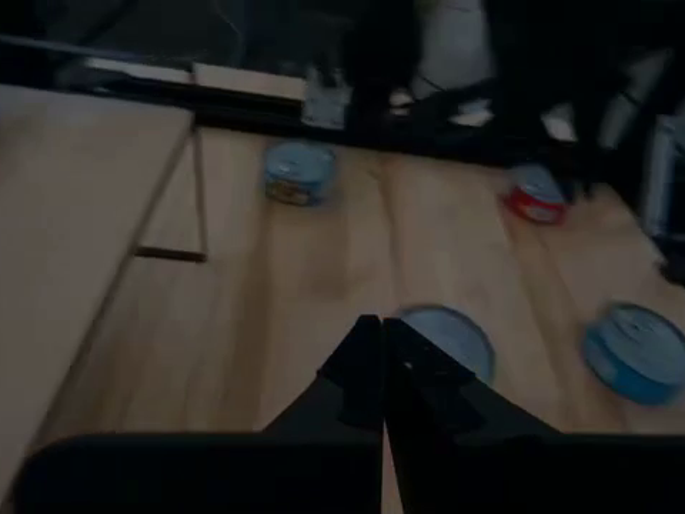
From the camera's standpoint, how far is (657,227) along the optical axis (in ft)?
1.892

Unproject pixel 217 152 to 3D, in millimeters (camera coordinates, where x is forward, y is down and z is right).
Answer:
(558, -126, -150)

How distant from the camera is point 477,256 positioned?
0.491 meters

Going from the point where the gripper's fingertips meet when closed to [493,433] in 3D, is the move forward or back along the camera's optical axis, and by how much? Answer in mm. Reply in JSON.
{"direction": "back", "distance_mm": 52}

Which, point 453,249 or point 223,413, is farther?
point 453,249

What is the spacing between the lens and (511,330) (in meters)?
0.423

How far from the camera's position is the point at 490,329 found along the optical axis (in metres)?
0.420

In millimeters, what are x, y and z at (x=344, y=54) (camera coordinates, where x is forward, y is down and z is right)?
(550, -240, 3)

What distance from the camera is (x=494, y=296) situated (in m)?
0.451

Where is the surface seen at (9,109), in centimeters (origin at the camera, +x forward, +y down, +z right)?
(29.6, -9.4, -21.3)

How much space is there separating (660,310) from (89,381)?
53.2 centimetres

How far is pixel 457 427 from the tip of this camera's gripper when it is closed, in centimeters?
5.0

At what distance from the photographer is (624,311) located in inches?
16.29

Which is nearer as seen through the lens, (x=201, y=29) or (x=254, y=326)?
(x=254, y=326)

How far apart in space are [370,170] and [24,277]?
432mm

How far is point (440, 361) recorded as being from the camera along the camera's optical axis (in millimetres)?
81

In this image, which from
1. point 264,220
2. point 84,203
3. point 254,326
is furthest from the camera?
point 264,220

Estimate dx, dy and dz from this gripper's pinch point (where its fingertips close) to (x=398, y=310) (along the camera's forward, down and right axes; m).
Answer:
(0.310, 0.029, 0.040)

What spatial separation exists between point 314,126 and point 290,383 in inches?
14.32

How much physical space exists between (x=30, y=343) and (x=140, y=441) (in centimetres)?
18.3

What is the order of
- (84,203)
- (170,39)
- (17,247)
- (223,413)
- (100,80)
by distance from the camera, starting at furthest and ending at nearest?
(170,39)
(100,80)
(223,413)
(84,203)
(17,247)

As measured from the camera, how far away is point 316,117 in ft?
1.999

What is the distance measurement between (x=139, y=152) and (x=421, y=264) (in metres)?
0.284

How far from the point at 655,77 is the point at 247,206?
0.523m

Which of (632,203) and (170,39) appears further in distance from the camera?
(170,39)

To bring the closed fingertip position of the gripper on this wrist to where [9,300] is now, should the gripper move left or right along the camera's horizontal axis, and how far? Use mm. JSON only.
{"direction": "left", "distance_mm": 151}

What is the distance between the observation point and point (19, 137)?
0.277 meters
